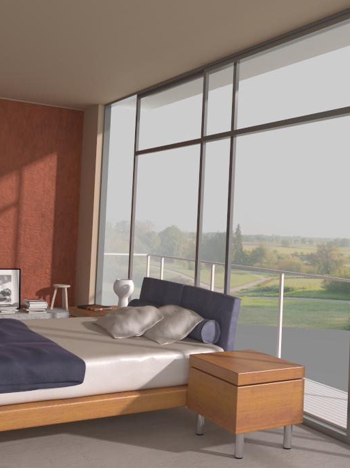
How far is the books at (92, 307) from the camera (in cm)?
657.2
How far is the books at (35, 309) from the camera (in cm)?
814.6
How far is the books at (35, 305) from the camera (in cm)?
816.4
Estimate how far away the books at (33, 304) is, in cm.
816.5
